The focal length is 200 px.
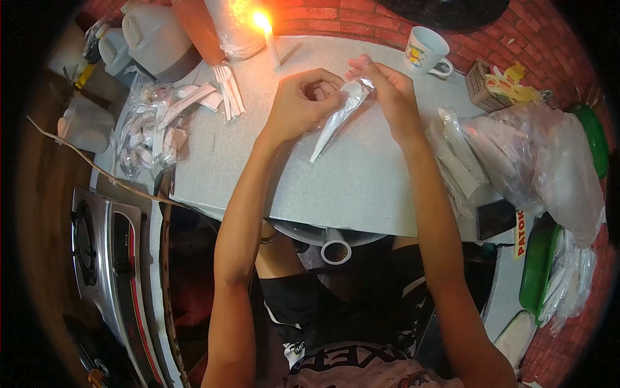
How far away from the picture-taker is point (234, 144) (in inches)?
13.35

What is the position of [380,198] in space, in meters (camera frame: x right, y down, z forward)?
(0.107, -0.001, 0.331)

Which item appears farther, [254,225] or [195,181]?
[195,181]

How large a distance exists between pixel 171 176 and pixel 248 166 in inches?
8.10

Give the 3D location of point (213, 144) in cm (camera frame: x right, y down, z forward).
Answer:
(-20.7, -10.7, 33.9)

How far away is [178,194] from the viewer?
329 mm

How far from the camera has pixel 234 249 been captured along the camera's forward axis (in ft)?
0.918

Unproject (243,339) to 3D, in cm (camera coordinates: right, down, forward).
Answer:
(-10.7, 20.0, 21.5)

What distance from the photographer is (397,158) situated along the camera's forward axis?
336 mm

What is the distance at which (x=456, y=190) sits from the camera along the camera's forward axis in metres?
0.318

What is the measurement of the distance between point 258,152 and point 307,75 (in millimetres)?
129

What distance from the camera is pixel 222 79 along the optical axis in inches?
13.28

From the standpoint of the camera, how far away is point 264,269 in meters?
0.445

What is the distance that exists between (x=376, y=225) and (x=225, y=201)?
27.2 cm

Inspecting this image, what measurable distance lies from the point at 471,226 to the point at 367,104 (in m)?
0.320

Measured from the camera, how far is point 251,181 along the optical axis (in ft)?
0.910

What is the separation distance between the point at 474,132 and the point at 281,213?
0.415 metres

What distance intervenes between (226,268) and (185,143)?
0.884 feet

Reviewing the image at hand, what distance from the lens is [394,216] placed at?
0.329 metres
